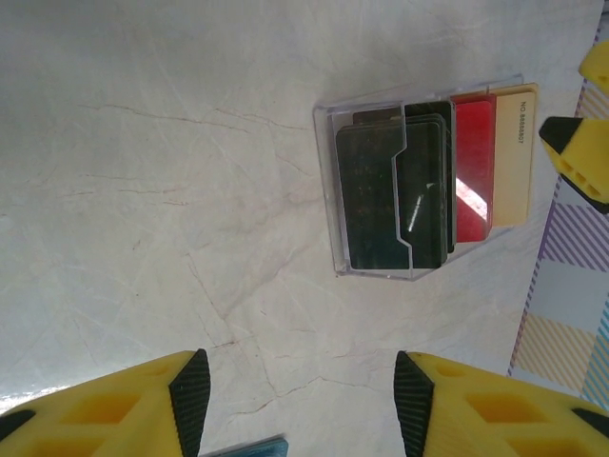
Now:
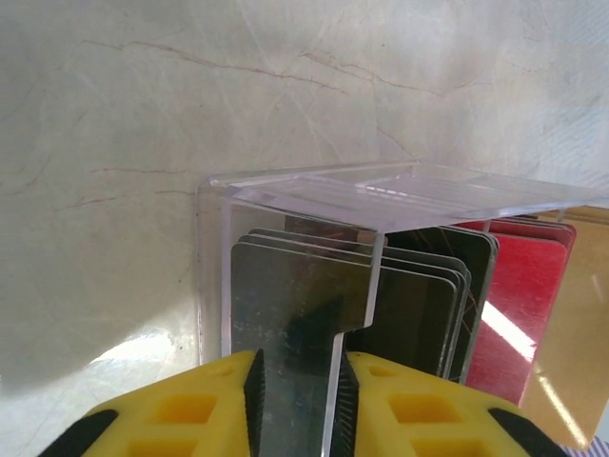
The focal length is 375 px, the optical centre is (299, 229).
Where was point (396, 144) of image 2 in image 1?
[293, 166]
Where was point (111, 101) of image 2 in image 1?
[92, 137]
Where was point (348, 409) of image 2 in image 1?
on the gripper
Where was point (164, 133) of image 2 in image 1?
[123, 155]
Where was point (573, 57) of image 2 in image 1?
hidden
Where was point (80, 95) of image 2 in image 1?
[74, 133]
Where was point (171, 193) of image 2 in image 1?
[128, 192]
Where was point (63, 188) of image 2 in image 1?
[62, 184]
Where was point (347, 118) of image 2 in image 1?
[251, 148]
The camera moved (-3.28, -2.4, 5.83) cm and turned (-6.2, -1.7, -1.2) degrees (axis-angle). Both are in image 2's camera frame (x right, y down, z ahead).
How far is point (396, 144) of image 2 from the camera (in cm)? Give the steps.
Same point in image 1: (293, 166)
Lens distortion: small
With the camera's turn undone = (293, 166) rotated by (6.2, 1.7, 1.2) degrees = (306, 123)
Parallax in x = 306 - 396 = -90 px
Pixels from centre = 306 - 299 = 7 px
Depth = (focal length * move right - pixels from centre * move ahead) / parallax = (375 * (-3.28) - 7 * 5.83) / (-90) = (-1230 - 40.81) / (-90) = -1270.81 / (-90) = 14.1 cm
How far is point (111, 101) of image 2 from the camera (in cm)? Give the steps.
Same point in image 1: (92, 137)
Lens distortion: small
With the camera's turn undone = (92, 137) rotated by (6.2, 1.7, 1.2) degrees = (102, 90)
Parallax in y = 90 - 101 = -11 px
Pixels from centre = 90 - 229 = -139 px
Depth = (focal length * move down - pixels from centre * move ahead) / parallax = (375 * (-2.4) - (-139) * 5.83) / (-11) = (-900 - (-810.37)) / (-11) = -89.63 / (-11) = 8.1 cm
